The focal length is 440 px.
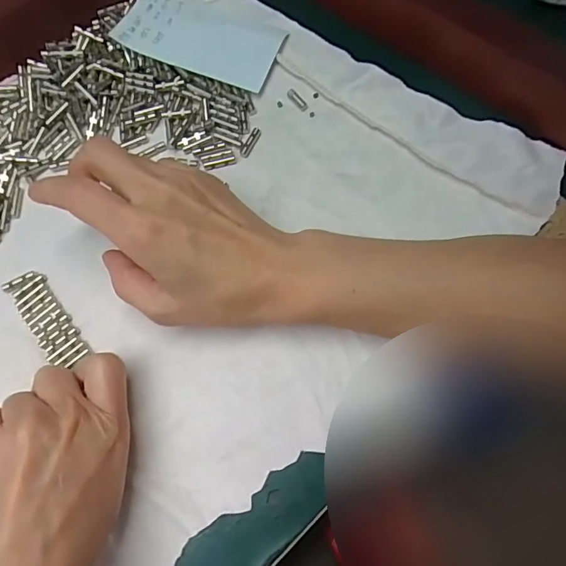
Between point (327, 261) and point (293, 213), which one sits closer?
point (327, 261)

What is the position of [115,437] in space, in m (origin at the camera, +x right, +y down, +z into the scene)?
(-0.077, 0.071, 0.201)

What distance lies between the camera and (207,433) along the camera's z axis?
0.23 metres

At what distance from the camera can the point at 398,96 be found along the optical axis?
0.28m

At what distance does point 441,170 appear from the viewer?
26.1cm

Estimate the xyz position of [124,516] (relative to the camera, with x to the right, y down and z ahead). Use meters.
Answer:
(-0.080, 0.117, 0.221)

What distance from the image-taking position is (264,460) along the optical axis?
22.4 cm

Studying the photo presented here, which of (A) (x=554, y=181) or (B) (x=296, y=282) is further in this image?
(A) (x=554, y=181)

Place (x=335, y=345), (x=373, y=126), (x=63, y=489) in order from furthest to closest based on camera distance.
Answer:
(x=373, y=126), (x=335, y=345), (x=63, y=489)

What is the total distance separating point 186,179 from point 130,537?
179 mm

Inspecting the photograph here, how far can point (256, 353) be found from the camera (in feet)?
0.79

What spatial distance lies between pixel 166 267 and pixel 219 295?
0.093ft

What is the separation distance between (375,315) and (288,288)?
0.143 feet

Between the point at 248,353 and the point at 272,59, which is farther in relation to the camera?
the point at 272,59

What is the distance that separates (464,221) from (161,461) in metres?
0.21

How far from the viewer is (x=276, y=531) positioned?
8.47 inches

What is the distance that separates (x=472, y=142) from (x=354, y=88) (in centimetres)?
8.0

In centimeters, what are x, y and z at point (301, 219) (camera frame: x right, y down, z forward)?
(1.1, -3.7, 26.0)

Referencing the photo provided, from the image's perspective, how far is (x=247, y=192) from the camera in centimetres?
26.8

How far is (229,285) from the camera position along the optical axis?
20.8cm

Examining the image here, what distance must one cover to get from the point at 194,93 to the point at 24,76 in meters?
0.12

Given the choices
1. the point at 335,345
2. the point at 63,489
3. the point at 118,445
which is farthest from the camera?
the point at 335,345

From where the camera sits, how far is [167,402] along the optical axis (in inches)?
9.31
